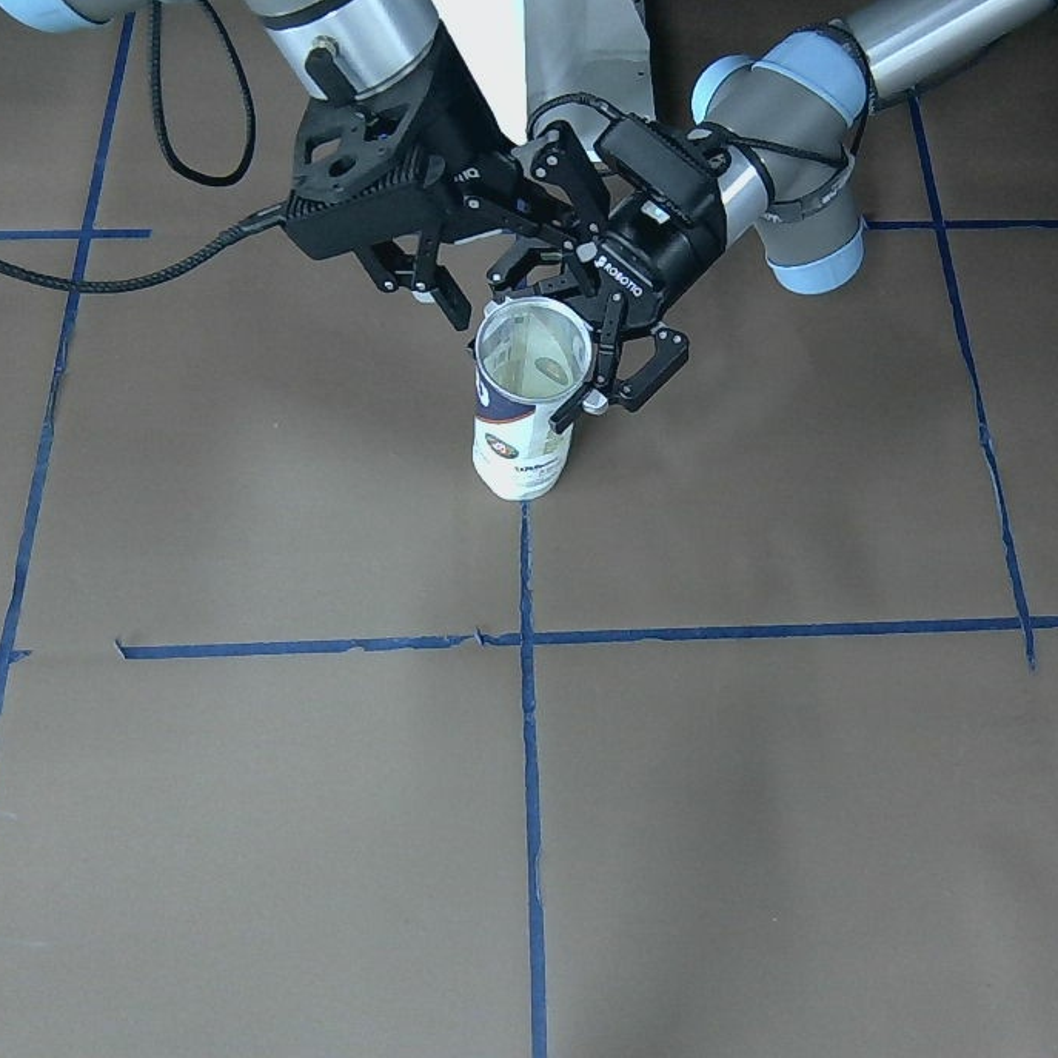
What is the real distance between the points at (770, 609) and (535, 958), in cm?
31.7
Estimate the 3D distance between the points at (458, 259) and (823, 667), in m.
0.489
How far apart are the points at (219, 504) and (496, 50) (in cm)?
49.4
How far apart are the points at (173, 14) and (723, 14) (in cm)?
56.5
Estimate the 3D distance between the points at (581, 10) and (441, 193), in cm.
61.6
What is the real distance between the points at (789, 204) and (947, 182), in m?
0.359
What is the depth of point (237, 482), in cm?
88.1
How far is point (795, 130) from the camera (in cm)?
72.0
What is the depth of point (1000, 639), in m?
0.850
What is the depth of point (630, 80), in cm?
106.4
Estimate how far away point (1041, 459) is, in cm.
92.3
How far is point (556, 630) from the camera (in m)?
0.837
